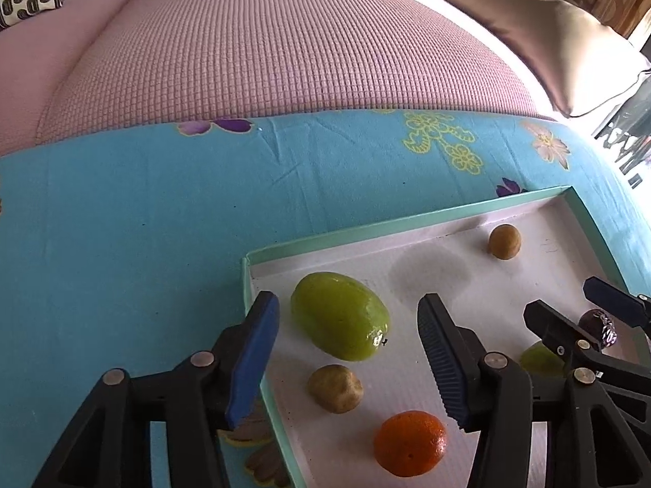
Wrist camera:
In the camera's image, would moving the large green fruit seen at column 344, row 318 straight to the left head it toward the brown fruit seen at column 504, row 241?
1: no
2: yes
1
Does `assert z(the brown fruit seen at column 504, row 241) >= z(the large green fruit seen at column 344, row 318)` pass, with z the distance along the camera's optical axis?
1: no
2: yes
2
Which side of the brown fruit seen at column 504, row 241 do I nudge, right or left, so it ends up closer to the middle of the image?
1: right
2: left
1
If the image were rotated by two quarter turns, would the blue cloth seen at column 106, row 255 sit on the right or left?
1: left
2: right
2
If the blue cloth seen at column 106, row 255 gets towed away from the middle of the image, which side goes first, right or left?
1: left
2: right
1
